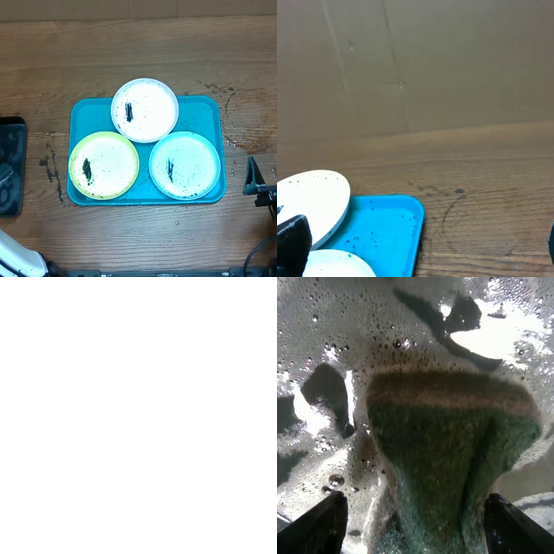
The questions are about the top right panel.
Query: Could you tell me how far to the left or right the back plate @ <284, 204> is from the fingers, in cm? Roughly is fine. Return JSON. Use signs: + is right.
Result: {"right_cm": -24}
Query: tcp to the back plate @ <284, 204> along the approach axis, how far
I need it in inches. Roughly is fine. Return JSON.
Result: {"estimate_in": 10}
